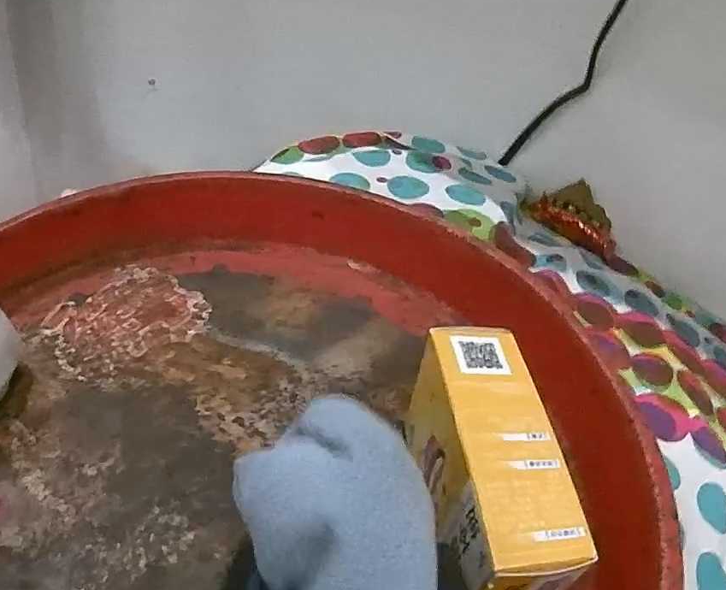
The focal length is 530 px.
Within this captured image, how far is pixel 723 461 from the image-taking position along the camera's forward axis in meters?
0.205

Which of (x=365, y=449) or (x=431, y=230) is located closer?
(x=365, y=449)

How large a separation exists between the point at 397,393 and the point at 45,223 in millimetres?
194

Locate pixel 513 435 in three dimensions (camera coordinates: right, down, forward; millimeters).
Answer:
(42, 37, 137)

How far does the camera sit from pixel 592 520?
166mm

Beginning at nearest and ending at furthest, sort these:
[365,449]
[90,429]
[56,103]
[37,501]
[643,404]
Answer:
[365,449] → [37,501] → [90,429] → [643,404] → [56,103]

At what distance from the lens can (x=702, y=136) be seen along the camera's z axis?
284 mm

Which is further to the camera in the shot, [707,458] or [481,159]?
[481,159]

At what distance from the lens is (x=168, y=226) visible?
27.2 cm

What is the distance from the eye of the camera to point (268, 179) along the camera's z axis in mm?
273

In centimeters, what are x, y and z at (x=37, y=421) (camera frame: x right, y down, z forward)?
(-13.0, 4.4, 17.6)

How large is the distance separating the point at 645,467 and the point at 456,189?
0.214m

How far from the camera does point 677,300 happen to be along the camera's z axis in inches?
12.53

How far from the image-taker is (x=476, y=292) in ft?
0.811

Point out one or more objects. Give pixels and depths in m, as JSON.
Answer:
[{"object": "light blue sock", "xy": [345, 552], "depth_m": 0.086}, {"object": "yellow box", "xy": [499, 458], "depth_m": 0.130}, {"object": "round red tray", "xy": [268, 202], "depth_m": 0.277}]

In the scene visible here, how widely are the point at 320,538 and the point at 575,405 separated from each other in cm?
14.2

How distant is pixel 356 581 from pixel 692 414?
221 millimetres

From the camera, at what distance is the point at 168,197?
266mm
